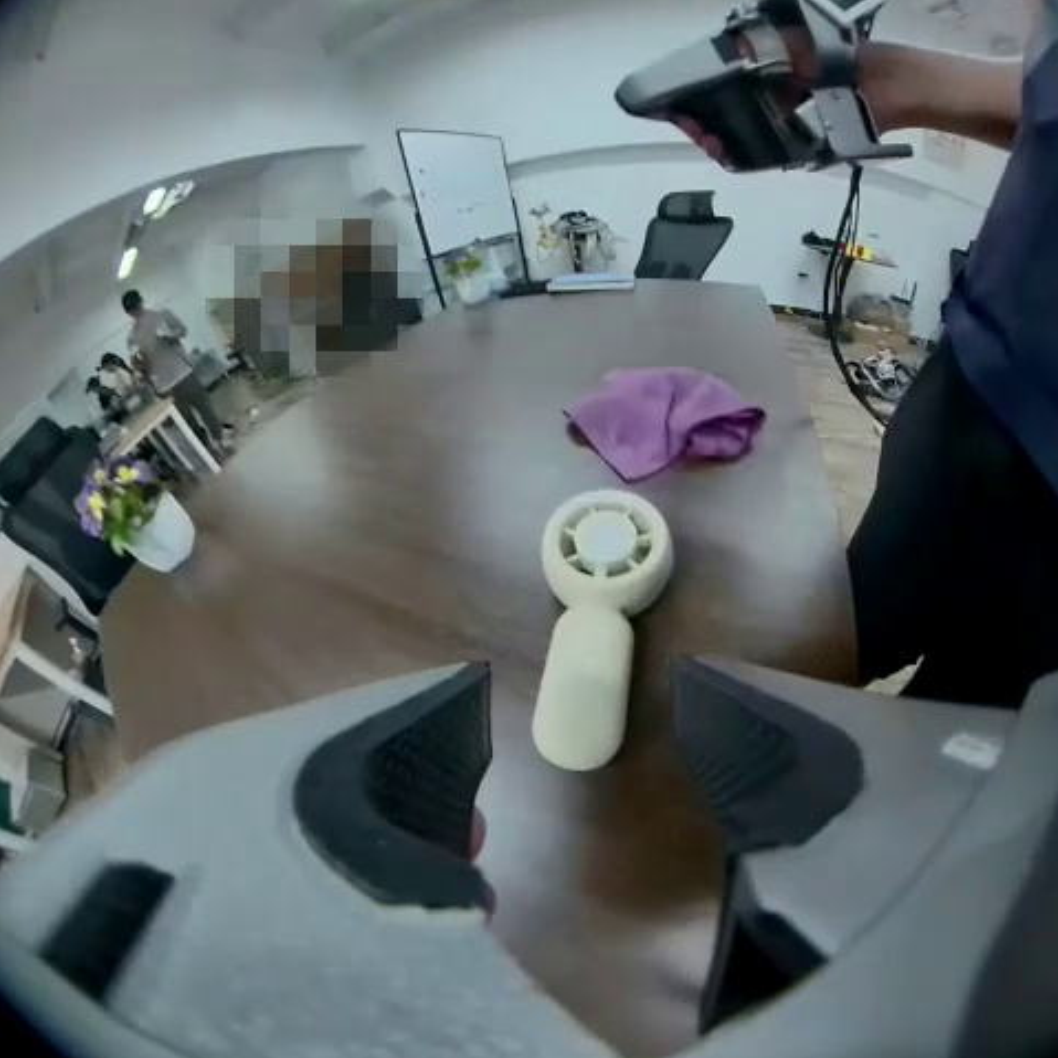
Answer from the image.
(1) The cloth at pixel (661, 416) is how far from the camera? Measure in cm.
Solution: Looks like 27.7 cm.
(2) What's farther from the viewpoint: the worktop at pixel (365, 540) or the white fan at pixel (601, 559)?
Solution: The more distant is the worktop.
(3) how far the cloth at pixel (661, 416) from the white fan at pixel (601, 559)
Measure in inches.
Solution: Around 6.4 in, point to point.
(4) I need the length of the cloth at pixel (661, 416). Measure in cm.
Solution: It's about 14.9 cm long.
